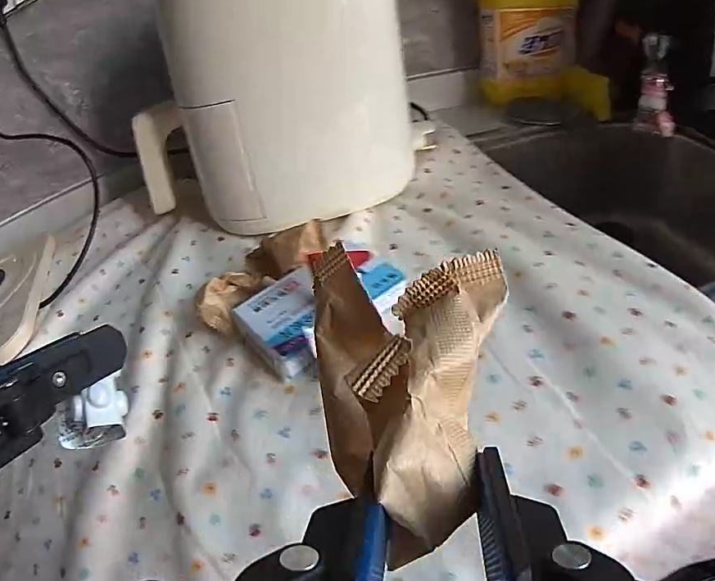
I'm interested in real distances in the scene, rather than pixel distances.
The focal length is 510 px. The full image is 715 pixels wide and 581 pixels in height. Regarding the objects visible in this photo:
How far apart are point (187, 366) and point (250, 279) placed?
0.259 ft

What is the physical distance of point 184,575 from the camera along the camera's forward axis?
8.58 inches

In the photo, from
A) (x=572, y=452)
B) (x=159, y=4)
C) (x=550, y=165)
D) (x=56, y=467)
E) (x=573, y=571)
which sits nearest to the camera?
(x=573, y=571)

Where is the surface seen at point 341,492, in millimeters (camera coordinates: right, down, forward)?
(-10, 104, 245)

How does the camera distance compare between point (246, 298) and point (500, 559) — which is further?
point (246, 298)

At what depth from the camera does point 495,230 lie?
1.292ft

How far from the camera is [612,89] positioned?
553 millimetres

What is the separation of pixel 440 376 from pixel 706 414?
0.207m

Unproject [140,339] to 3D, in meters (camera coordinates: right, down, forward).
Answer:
(-0.170, 0.035, 0.366)

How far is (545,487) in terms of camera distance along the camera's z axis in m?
0.223

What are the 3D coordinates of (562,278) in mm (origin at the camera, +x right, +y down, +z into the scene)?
(143, -10, 335)

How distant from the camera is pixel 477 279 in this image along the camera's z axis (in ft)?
0.454

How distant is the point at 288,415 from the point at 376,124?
9.96 inches

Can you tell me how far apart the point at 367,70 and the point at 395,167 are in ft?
0.320

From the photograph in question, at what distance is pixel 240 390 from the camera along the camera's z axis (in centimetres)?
31.5

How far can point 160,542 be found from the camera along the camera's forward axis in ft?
0.773

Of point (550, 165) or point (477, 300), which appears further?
point (550, 165)

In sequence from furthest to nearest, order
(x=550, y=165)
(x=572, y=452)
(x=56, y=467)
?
(x=550, y=165) > (x=56, y=467) > (x=572, y=452)

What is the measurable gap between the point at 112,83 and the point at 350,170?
0.350 metres

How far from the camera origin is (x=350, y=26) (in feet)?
1.167

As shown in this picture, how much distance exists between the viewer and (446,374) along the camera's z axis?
0.410 ft

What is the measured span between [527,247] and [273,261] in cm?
19.1
